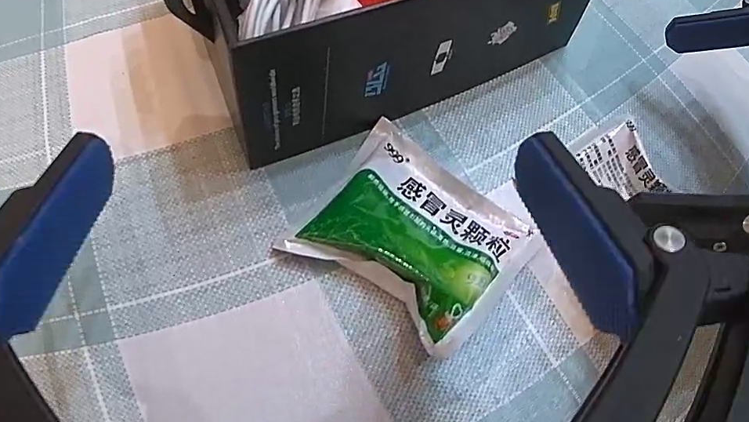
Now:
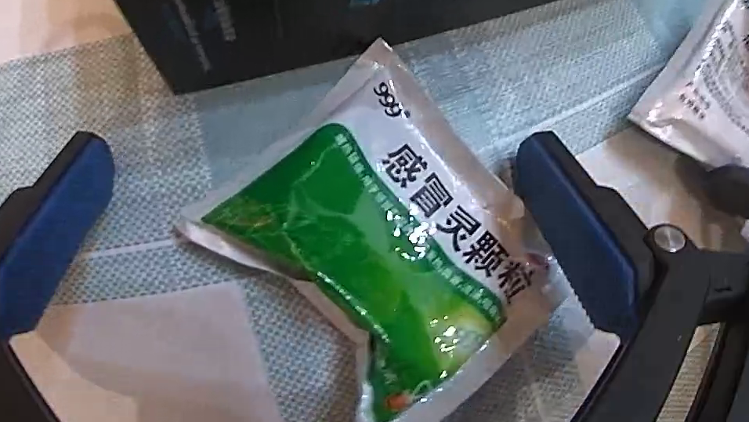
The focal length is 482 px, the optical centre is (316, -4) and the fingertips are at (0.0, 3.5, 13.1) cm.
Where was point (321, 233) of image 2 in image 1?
[373, 228]
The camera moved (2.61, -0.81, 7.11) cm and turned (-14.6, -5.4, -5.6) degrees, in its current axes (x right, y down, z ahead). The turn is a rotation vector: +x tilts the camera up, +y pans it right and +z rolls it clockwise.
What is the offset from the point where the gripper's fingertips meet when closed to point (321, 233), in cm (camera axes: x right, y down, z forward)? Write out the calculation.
Match in image 1: (373, 228)
Lens distortion: too large to triangulate
Depth by eye: about 9.2 cm
Right of the camera: about 0.1 cm
Down from the camera: about 5.0 cm
From the fingertips = (right, down, depth) - fingertips = (0.1, 5.0, 9.2) - (0.0, 3.5, 13.1) = (0.1, 1.5, -3.9) cm
Is that point where the fingertips would close? maybe
